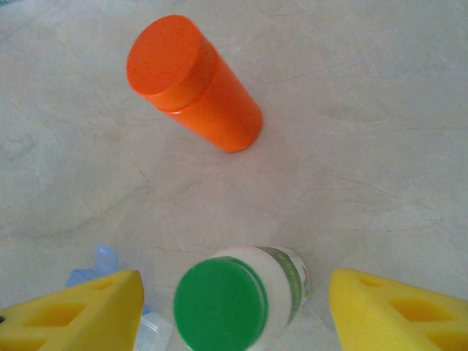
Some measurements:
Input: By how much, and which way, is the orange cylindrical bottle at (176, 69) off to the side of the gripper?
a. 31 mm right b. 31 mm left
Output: b.
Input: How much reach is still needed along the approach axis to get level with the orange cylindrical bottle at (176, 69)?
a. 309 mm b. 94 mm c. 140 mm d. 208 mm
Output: b.
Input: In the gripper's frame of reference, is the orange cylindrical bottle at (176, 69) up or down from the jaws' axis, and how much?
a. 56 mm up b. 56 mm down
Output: a.
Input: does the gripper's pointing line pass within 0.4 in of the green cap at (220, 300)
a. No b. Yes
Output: a.
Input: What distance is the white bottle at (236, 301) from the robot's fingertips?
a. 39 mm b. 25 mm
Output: b.
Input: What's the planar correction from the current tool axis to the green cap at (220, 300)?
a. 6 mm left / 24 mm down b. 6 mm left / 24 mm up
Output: a.
